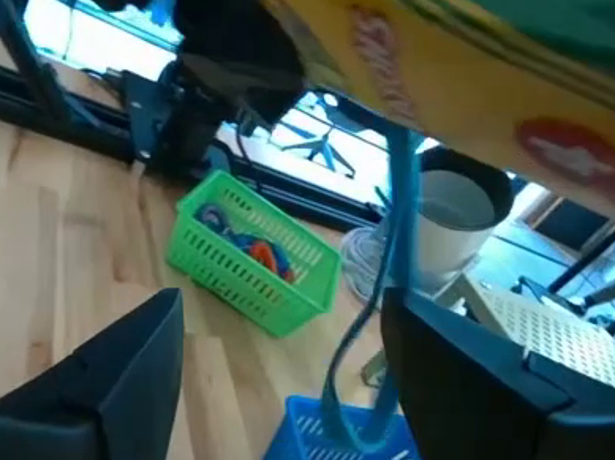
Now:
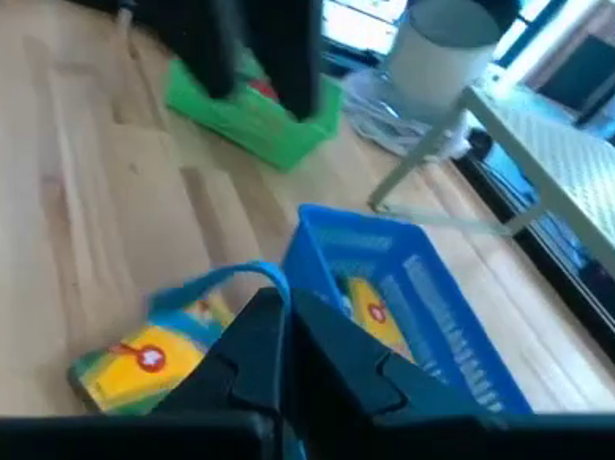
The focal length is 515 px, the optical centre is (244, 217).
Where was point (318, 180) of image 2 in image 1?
[311, 351]
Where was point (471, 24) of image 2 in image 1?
[471, 201]
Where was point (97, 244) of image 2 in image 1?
hidden
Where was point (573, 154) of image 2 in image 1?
[567, 351]
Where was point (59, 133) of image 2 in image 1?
[56, 292]
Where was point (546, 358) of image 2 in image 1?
out of view
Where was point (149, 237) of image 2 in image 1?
hidden
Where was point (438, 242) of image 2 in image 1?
hidden
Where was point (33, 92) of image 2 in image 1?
[38, 246]
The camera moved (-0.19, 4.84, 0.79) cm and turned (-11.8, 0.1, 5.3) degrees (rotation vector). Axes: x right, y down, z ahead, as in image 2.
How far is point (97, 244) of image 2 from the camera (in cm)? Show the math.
In image 1: hidden, so can't triangulate
Estimated depth ≈ 30.5 cm
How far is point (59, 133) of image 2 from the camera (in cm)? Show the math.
In image 1: (56, 292)
Lens distortion: small
Corrected for the turn = (56, 292) rotated by (11.8, -0.1, -5.3) degrees = (60, 202)
Parallax in y = 202 − 133 = 69 px
Pixels from centre = 202 − 217 = -15 px
Depth = (focal length × move down − pixels from centre × move ahead) / parallax = (515 × 4.84 − (-15) × 0.79) / 69 = (2492.6 − (-11.85)) / 69 = 2504.45 / 69 = 36.3 cm
